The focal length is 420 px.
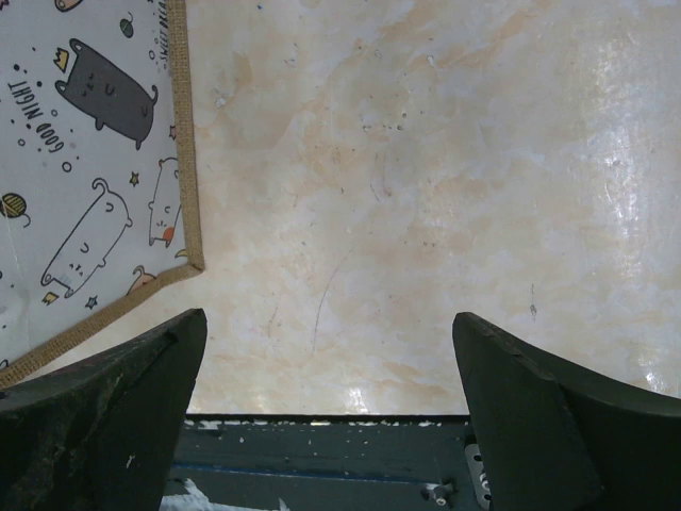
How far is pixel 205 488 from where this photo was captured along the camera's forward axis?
18.26 inches

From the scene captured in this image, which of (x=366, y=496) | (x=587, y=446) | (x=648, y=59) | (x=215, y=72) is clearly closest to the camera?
(x=587, y=446)

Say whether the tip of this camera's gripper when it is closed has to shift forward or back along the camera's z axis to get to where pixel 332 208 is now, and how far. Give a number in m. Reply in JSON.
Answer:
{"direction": "forward", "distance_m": 0.133}

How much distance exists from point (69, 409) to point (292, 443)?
352mm

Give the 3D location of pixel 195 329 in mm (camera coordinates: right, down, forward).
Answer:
(-48, 23, 136)

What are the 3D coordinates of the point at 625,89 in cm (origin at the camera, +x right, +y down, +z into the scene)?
(14.1, -8.4, 20.4)

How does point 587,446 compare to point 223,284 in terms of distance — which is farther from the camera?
point 223,284

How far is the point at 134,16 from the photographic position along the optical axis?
0.773ft

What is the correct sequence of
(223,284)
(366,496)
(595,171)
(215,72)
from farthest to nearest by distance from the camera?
1. (366,496)
2. (223,284)
3. (215,72)
4. (595,171)

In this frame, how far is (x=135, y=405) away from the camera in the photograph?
0.095 m

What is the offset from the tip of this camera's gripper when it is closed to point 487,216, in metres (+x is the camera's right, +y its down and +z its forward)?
(0.093, -0.046, 0.102)

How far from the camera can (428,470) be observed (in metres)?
0.346

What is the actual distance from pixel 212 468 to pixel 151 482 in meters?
0.393

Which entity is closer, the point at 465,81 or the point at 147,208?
the point at 465,81

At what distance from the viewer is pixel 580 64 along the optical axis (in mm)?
206

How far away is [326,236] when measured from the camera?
292 mm

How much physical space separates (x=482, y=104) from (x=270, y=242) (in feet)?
0.556

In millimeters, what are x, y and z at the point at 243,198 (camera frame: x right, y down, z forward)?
(-70, -44, 302)

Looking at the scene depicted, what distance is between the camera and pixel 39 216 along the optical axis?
201mm

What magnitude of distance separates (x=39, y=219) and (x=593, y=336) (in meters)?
0.318

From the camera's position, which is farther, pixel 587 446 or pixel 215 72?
pixel 215 72

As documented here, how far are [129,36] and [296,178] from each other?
125mm

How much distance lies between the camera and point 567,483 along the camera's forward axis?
7.7 centimetres

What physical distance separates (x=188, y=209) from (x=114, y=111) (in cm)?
9.5

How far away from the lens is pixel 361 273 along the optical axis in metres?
0.295

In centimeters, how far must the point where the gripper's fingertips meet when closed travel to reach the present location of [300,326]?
18.9

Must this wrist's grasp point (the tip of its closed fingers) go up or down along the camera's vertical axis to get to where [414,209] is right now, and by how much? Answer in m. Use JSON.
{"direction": "up", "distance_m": 0.052}
